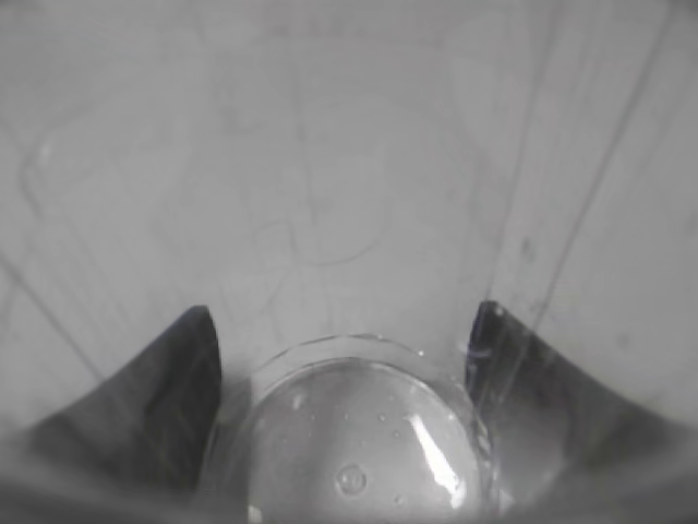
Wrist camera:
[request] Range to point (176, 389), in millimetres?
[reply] 92 mm.
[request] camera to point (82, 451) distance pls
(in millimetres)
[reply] 69 mm.
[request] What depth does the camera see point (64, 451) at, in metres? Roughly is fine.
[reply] 0.07 m.
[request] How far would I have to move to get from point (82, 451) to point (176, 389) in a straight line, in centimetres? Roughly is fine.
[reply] 2 cm.
